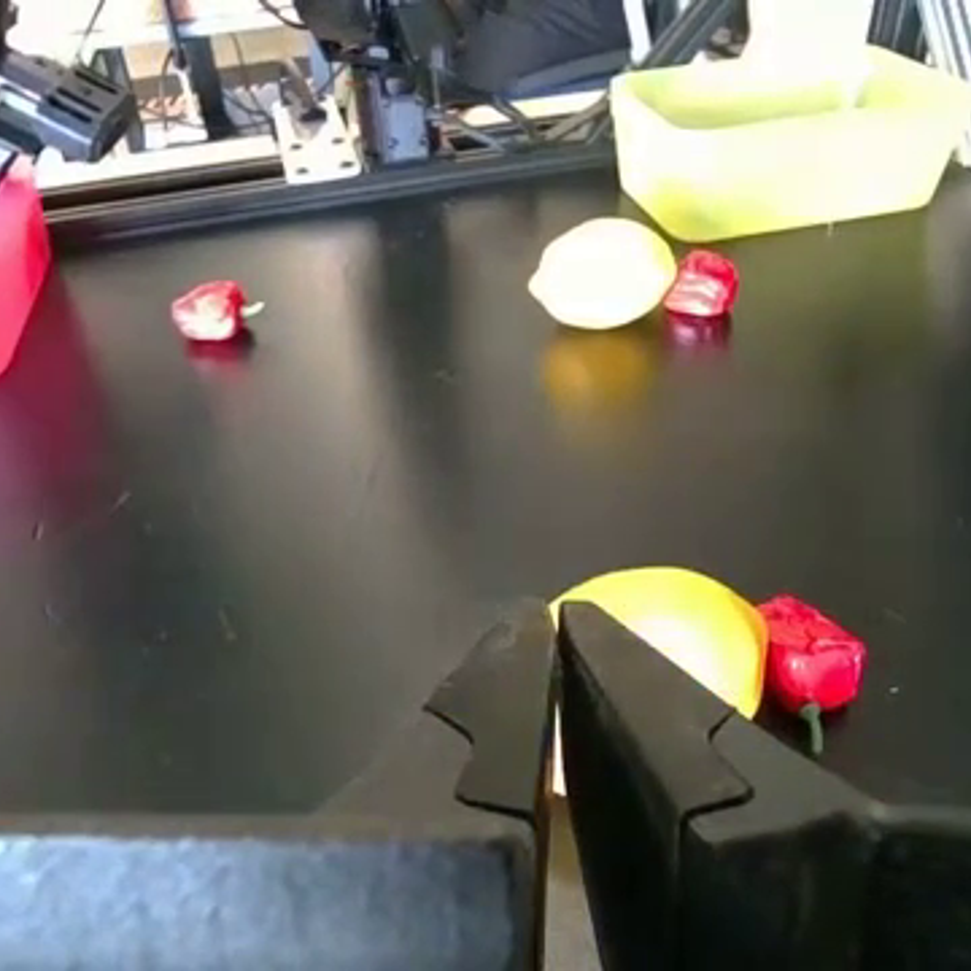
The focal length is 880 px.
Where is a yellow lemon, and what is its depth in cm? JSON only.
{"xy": [672, 627], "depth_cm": 22.2}
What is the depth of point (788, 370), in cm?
40.3
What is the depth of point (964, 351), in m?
0.406
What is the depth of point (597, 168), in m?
0.612
